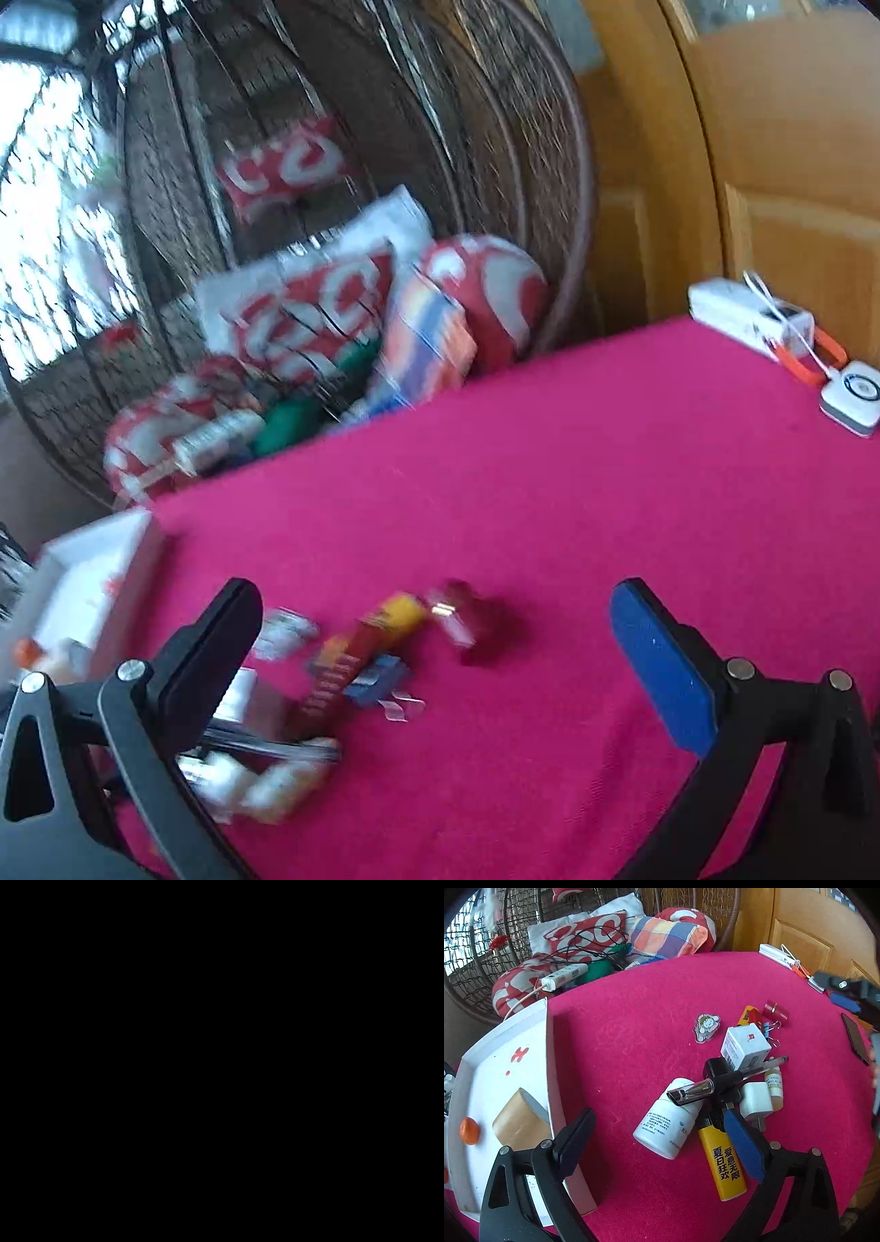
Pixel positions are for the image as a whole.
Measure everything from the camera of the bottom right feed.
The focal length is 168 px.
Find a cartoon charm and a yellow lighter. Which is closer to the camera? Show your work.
Cartoon charm: pixel (705, 1027), depth ~ 18.6 cm
Yellow lighter: pixel (724, 1163), depth ~ 10.6 cm
Depths: 10.6 < 18.6
Closer: yellow lighter
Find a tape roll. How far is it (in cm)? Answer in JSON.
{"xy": [521, 1122], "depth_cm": 10.2}
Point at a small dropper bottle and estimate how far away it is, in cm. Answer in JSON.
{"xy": [774, 1088], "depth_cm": 13.1}
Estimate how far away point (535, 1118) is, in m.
0.112
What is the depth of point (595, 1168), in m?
0.118
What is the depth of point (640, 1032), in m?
0.206
